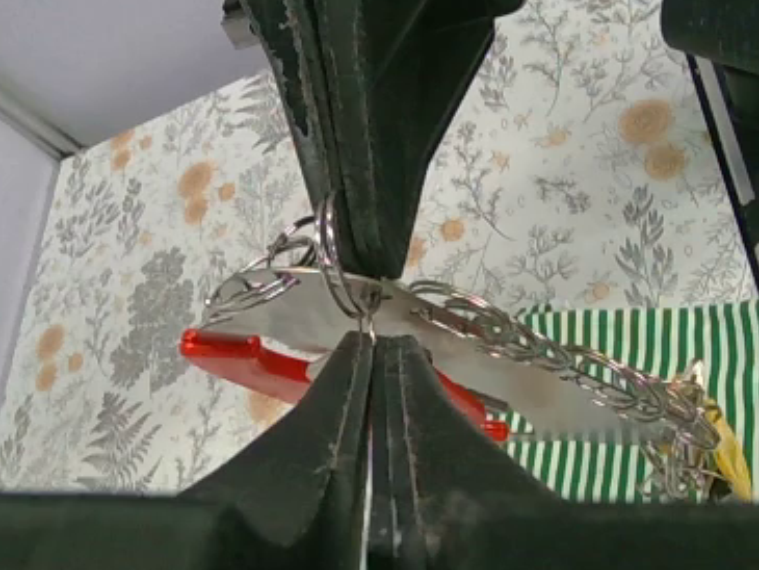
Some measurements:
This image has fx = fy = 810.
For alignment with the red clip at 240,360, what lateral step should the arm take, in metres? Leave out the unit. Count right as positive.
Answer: -0.025
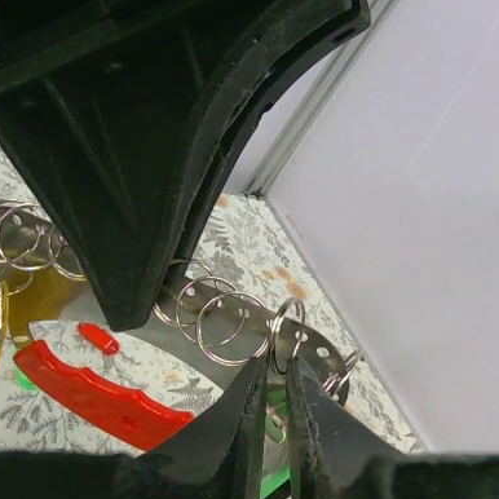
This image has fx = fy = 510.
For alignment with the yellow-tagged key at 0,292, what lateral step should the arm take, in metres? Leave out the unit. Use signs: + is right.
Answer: -0.100
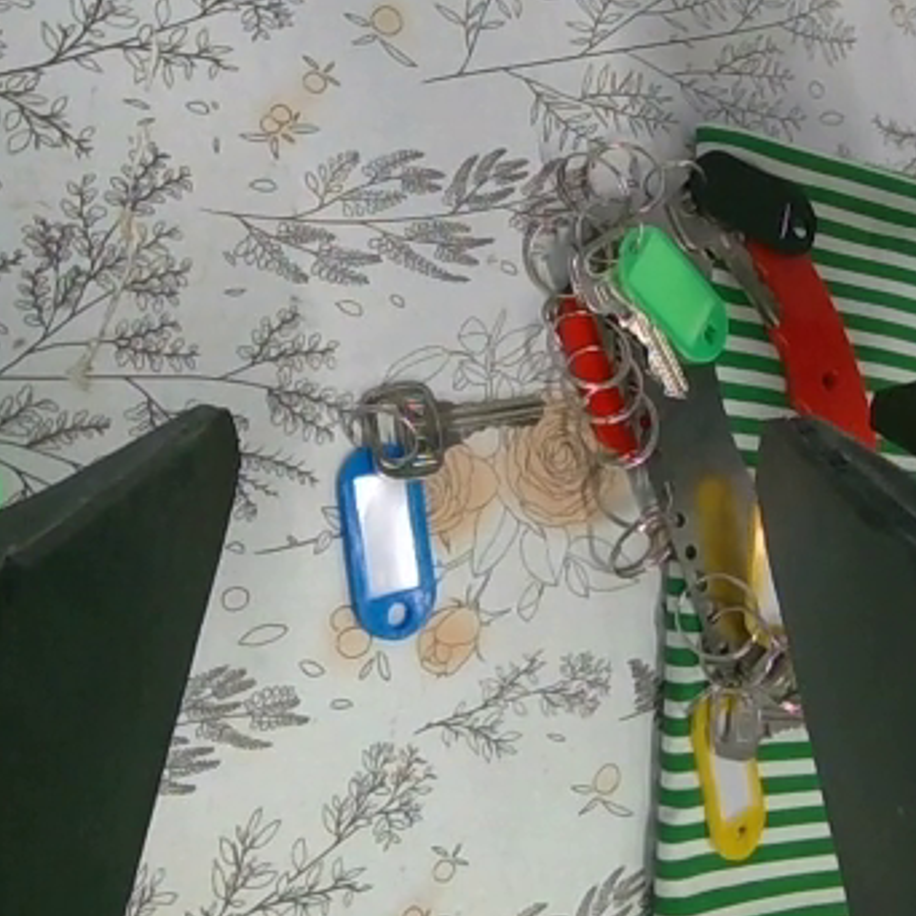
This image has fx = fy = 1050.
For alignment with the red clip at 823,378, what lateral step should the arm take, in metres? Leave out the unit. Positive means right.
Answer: 0.101
